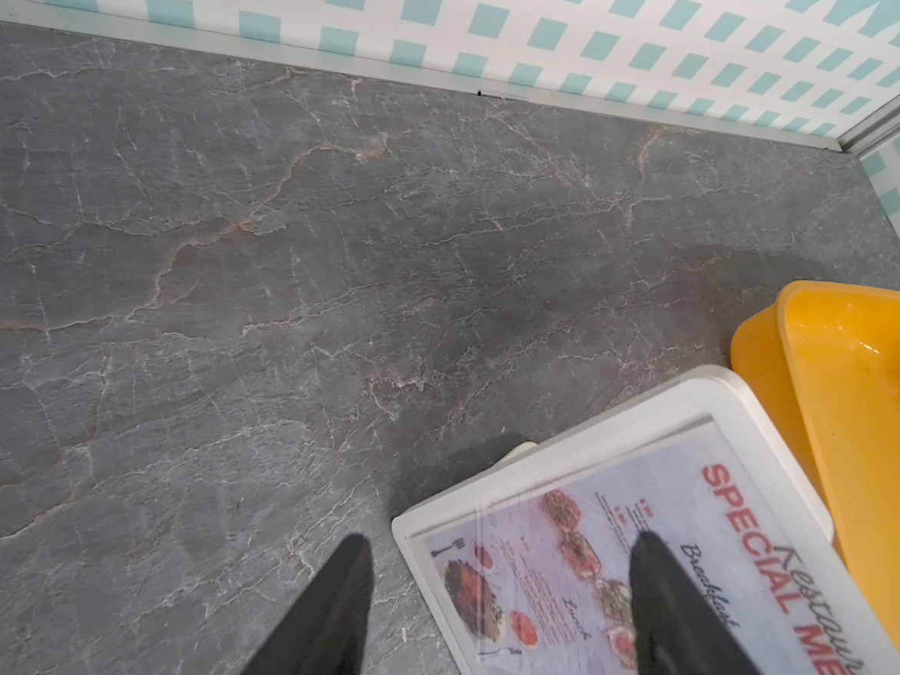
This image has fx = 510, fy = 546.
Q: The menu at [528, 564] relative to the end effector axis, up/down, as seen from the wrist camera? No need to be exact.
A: Moving 0.11 m down aligns it.
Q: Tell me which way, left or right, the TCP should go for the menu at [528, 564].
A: Pretty sure it's right.
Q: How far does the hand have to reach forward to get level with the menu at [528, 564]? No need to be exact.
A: 0.08 m ahead.
